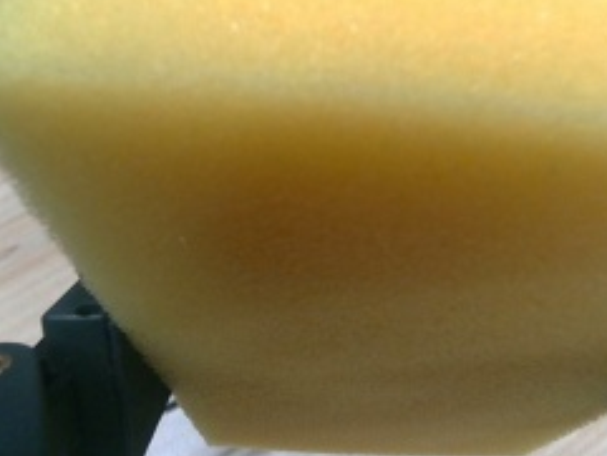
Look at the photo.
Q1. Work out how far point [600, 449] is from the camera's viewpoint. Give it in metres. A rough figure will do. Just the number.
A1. 0.21

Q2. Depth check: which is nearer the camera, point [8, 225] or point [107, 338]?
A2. point [107, 338]

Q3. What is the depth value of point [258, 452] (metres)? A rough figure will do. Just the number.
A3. 0.22

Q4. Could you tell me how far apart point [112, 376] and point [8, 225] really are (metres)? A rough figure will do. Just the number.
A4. 0.26

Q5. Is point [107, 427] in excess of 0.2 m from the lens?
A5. no

